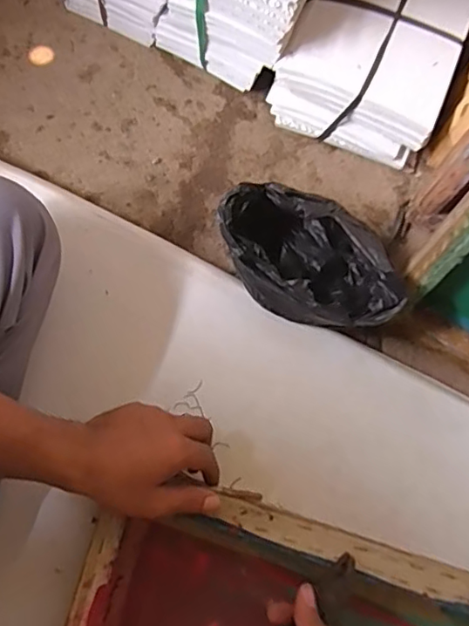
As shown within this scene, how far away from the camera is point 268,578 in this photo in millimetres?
564

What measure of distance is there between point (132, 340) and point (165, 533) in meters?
0.19

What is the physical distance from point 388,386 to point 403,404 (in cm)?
2.2

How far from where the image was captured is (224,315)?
2.010ft

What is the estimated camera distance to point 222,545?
0.57 m

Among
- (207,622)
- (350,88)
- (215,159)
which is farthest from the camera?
(215,159)

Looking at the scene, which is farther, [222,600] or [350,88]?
[350,88]

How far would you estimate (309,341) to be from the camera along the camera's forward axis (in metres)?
0.61

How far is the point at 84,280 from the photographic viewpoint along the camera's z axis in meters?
0.60

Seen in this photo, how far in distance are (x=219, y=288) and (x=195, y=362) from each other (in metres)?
0.09

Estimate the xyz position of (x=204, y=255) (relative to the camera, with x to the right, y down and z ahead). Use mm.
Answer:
(-38, -74, 659)

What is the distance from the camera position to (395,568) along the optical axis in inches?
21.83

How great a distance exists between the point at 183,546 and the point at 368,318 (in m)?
0.29

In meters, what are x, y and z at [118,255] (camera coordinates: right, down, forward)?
(-0.135, -0.068, 0.612)

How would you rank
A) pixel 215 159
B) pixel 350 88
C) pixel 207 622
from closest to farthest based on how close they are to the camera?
pixel 207 622
pixel 350 88
pixel 215 159

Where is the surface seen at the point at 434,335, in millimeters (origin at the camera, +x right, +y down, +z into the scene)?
(218, 18, 640)

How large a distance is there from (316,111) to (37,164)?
0.36 metres

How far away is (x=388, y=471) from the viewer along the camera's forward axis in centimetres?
61.2

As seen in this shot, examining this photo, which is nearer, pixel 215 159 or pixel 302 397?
pixel 302 397

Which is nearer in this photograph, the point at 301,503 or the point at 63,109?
the point at 301,503

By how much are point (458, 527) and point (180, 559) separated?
0.911 ft

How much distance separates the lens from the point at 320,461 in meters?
0.60

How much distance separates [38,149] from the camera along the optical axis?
25.47 inches
